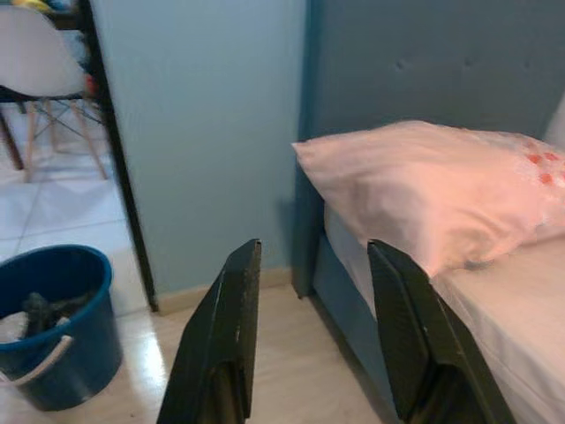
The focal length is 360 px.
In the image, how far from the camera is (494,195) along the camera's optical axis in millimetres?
552

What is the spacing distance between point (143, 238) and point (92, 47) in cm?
46.1

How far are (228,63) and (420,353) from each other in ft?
2.48

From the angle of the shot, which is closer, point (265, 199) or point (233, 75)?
point (233, 75)

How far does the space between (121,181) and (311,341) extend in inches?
25.53

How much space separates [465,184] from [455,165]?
40mm

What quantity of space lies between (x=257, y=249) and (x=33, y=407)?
3.447 ft

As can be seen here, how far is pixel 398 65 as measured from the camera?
784 millimetres

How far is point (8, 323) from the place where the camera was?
2.727 ft

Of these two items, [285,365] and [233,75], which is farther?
[285,365]

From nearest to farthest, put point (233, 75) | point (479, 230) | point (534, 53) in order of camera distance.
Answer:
1. point (479, 230)
2. point (233, 75)
3. point (534, 53)

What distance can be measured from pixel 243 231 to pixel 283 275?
0.788 ft

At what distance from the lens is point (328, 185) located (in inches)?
26.88

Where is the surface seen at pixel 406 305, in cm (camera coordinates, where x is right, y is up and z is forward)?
(2.7, -2.2, 7.9)

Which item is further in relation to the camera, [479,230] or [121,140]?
[121,140]

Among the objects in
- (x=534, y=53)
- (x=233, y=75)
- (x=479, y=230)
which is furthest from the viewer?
(x=534, y=53)

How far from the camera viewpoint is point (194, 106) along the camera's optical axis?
0.77 meters

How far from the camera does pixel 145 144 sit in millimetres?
786

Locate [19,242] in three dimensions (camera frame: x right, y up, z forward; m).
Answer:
(-0.955, -0.127, 1.286)

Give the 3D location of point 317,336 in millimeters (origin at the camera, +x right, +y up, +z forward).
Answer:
(95, -365, 1012)

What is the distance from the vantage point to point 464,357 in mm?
67

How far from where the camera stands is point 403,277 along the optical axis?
0.281 ft

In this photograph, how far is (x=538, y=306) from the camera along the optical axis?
511 mm
